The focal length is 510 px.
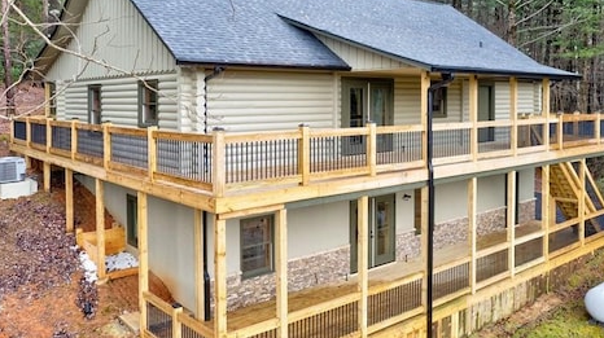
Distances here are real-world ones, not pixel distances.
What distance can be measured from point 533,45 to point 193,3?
86.4 ft

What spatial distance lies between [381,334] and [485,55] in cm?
856

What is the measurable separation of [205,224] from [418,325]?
4663 millimetres

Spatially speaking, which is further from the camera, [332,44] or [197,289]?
[332,44]

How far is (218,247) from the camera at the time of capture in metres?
7.50

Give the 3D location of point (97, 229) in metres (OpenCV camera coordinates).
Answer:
(-4.47, 1.33, 11.31)

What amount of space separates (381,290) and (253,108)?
4.59m

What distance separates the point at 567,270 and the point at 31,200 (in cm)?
1507

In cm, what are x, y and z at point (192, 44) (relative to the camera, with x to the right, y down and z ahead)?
(-215, -245, 1010)

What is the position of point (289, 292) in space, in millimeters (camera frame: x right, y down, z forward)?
(-269, 2705, 11292)

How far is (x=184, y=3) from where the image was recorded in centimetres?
1193

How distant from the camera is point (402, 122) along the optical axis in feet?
44.9

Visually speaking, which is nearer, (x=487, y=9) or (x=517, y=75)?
(x=517, y=75)

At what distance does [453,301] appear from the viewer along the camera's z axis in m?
11.0

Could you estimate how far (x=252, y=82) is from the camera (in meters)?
10.9

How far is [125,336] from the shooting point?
9.81 m

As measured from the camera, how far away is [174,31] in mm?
10371

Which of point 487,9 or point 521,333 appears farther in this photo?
point 487,9

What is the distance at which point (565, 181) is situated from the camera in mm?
15363

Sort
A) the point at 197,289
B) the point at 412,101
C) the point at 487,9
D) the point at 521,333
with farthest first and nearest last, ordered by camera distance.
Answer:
the point at 487,9, the point at 412,101, the point at 521,333, the point at 197,289

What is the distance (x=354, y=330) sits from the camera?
368 inches

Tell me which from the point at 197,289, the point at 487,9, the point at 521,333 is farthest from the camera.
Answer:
the point at 487,9

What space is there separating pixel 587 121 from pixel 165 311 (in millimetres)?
13438
